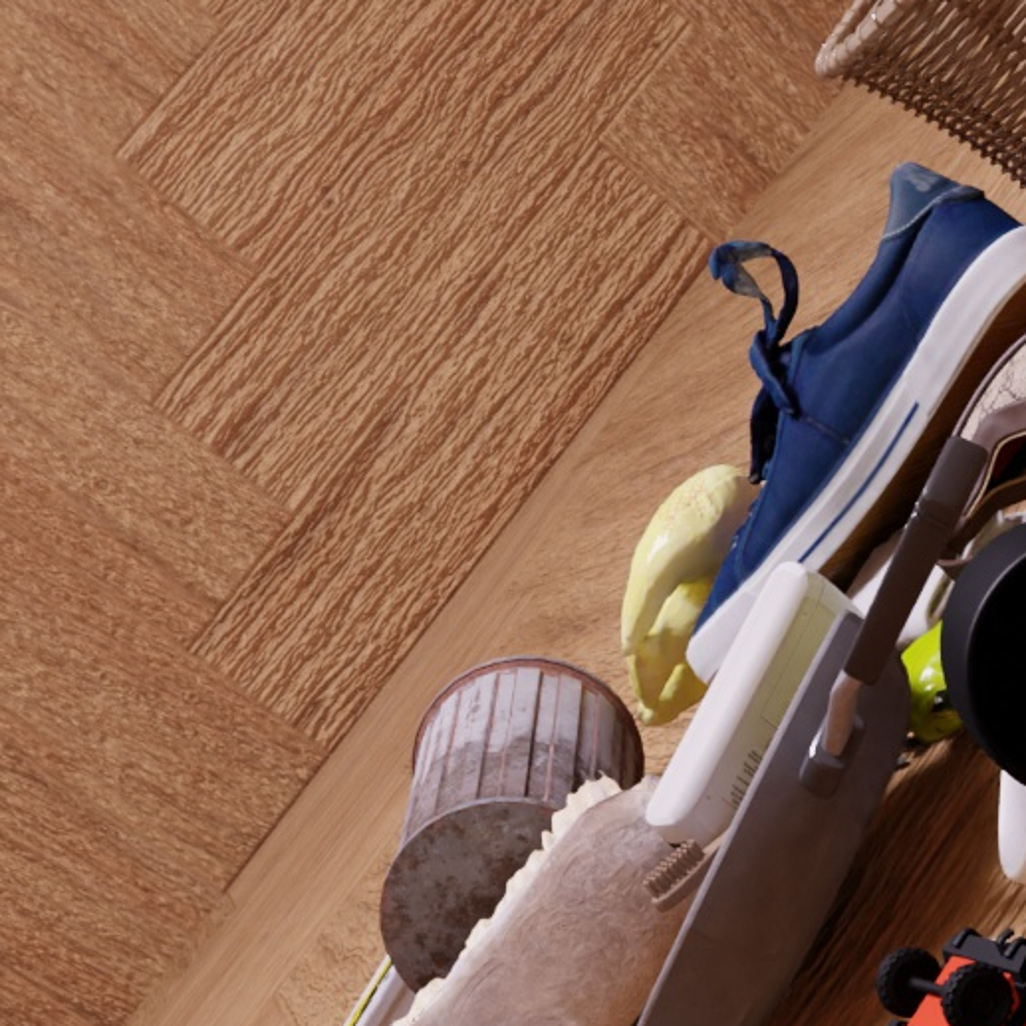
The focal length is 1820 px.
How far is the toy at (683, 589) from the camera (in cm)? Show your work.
Edges: (711, 465), (642, 722)
True size parallel to the image plane ≈ 14.9 cm
Size in the image = √((711 - 642)² + (722 - 465)²) = 266 px
Distance = focal length × true size / size in the image = 1820 × 14.9 / 266 = 101.9 cm
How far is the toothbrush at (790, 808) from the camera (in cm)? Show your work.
Edges: (894, 656), (691, 924)
True size parallel to the image plane ≈ 14.4 cm
Size in the image = √((894 - 691)² + (924 - 656)²) = 336 px
Distance = focal length × true size / size in the image = 1820 × 14.4 / 336 = 78.0 cm
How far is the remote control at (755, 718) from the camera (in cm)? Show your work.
Edges: (818, 573), (668, 843)
True size parallel to the image plane ≈ 13.5 cm
Size in the image = √((818 - 668)² + (843 - 573)²) = 309 px
Distance = focal length × true size / size in the image = 1820 × 13.5 / 309 = 79.5 cm
